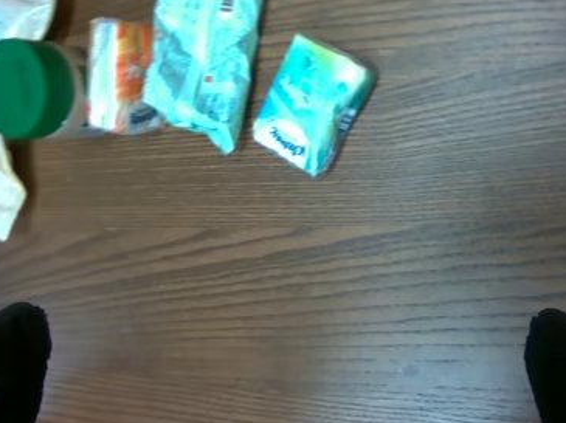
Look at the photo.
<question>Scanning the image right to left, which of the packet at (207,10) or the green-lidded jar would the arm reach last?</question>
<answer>the green-lidded jar</answer>
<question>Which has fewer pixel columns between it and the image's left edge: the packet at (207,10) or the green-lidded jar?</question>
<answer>the green-lidded jar</answer>
